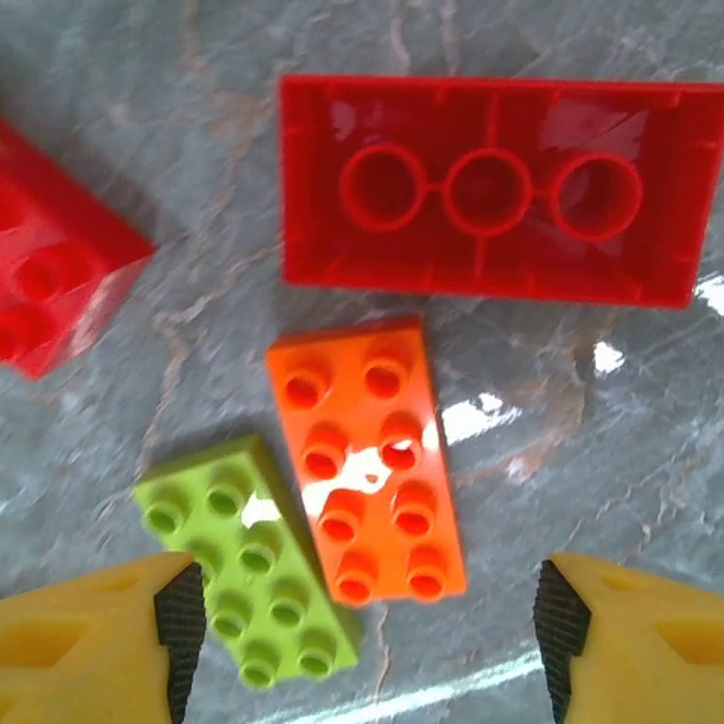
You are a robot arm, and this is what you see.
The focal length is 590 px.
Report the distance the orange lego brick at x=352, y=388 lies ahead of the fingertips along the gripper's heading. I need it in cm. 3.4 cm.
